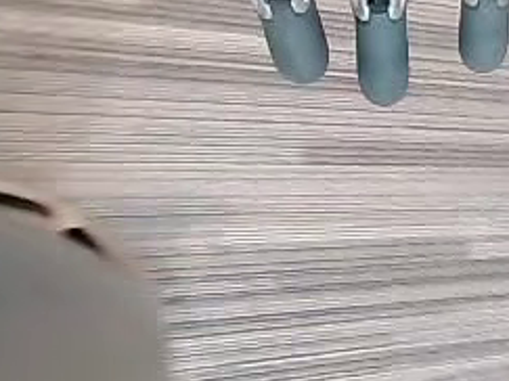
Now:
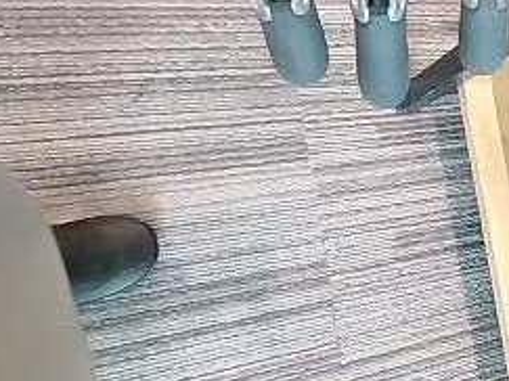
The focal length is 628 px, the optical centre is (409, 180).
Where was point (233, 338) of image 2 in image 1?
[499, 308]
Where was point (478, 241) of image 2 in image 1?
out of view
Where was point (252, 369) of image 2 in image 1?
out of view
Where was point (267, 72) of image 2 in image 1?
out of view
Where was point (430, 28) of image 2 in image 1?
out of view
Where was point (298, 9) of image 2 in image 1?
on the gripper
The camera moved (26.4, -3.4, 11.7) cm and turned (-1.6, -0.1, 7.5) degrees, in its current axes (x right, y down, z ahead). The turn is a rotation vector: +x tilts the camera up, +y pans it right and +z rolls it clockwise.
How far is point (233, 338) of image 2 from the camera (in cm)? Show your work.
Same point in image 1: (499, 308)
Lens distortion: small
Corrected for the turn = (499, 308) rotated by (1.6, 0.1, -7.5) degrees = (514, 277)
Shift in x = 514 - 233 = 281 px
Pixels from centre = 514 - 409 = 105 px
Depth = (focal length * move right - pixels from centre * move ahead) / shift = (628 * 26.4 - 105 * 11.7) / 281 = (16579.2 - 1228.5) / 281 = 15350.7 / 281 = 54.6 cm
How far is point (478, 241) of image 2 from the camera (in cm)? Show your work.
Same point in image 1: out of view, so can't triangulate
Depth ~ 66.1 cm
